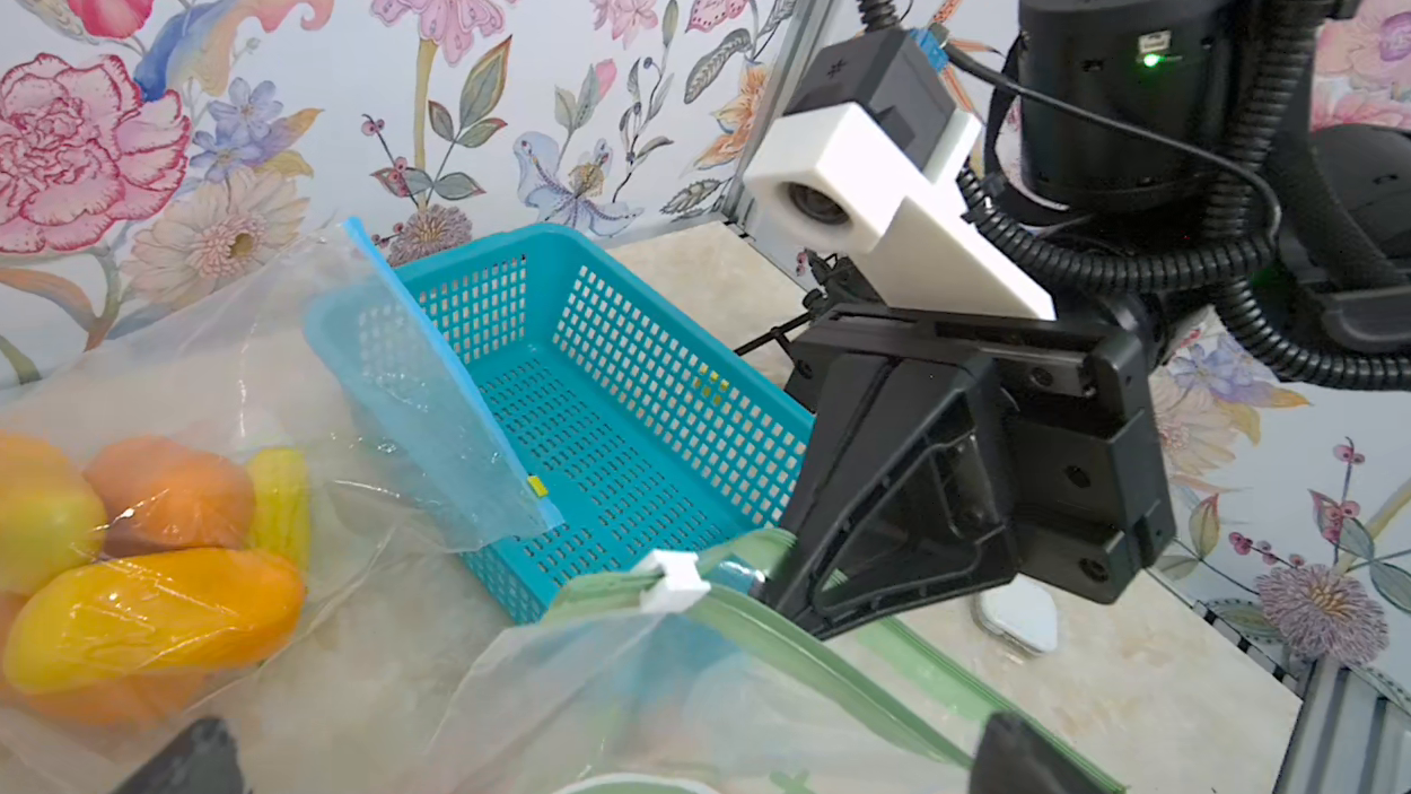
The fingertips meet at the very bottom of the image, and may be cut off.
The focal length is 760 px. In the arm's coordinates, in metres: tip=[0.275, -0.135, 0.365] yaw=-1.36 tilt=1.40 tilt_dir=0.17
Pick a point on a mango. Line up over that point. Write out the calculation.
Mango: at (187, 609)
Going straight down, the gripper lands: below the image
Error right in the image ≈ -0.133 m
Error up in the image ≈ 0.150 m
Image right, in the arm's axes = (cos(yaw), sin(yaw)) = (cos(-1.36), sin(-1.36)) = (0.209, -0.978)
Image up, in the arm's axes = (-sin(yaw), cos(yaw)) = (0.978, 0.209)
Move = error right × image right + error up × image up = -0.133 × (0.209, -0.978) + 0.150 × (0.978, 0.209) = (0.119, 0.161) m
New position = tip + move = (0.275, -0.135) + (0.119, 0.161) = (0.394, 0.026) m
Distance to move = √(0.119² + 0.161²) = 0.200 m
Lined up to begin with (within 0.02 m)? 0.200 ≥ 0.02, so no
